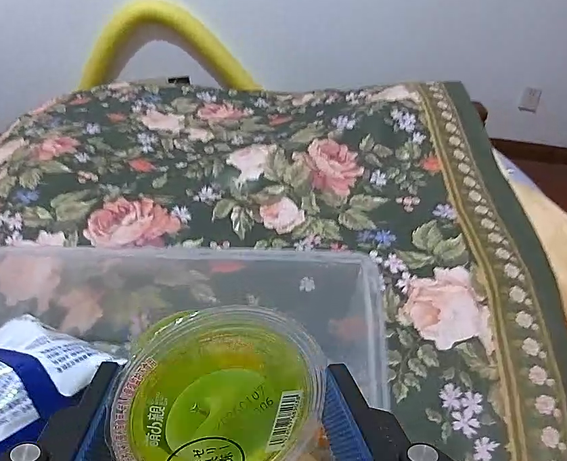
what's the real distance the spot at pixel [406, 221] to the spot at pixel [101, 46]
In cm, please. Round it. That's roughly 113 centimetres.
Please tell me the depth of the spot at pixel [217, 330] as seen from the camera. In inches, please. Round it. It's 4 inches away.
